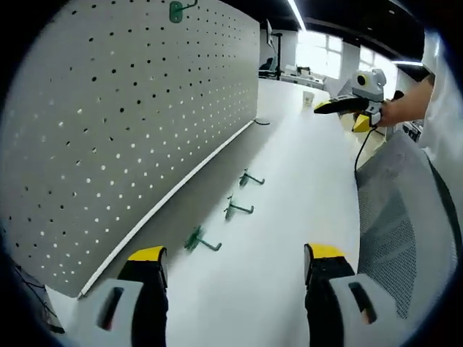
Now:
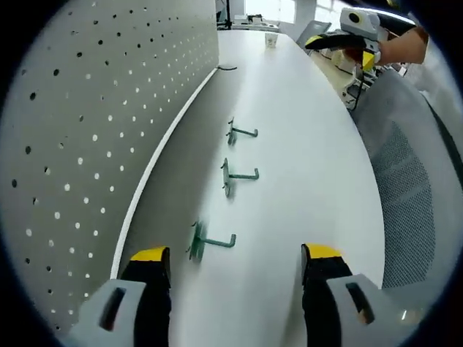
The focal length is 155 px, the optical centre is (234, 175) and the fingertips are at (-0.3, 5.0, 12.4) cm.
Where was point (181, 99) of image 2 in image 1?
[209, 139]
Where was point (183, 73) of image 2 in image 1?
[214, 116]
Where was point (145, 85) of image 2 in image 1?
[179, 120]
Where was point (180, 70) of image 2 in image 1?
[212, 113]
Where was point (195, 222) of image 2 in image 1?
[197, 226]
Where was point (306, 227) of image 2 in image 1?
[278, 254]
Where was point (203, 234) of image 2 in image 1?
[200, 236]
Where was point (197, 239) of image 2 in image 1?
[195, 237]
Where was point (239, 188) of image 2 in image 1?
[236, 215]
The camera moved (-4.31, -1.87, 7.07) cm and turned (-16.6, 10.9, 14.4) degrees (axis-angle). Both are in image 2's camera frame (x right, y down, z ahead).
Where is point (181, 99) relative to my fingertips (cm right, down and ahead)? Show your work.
Same point in image 1: (209, 139)
Lens distortion: too large to triangulate
Depth by eye: about 23.9 cm
Right of the camera: about -9.5 cm
Down from the camera: about -13.5 cm
From the fingertips = (right, down, depth) - fingertips = (-9.5, -13.5, 23.9) - (-0.3, 5.0, 12.4) = (-9.2, -18.5, 11.5) cm
Is that point where the fingertips would close? no
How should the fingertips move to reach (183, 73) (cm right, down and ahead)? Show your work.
Same point in image 1: (214, 116)
Lens distortion: too large to triangulate
Depth by eye: about 21.8 cm
Right of the camera: about -9.0 cm
Down from the camera: about -18.1 cm
From the fingertips = (right, down, depth) - fingertips = (-9.0, -18.1, 21.8) - (-0.3, 5.0, 12.4) = (-8.7, -23.1, 9.4) cm
Is that point where the fingertips would close? no
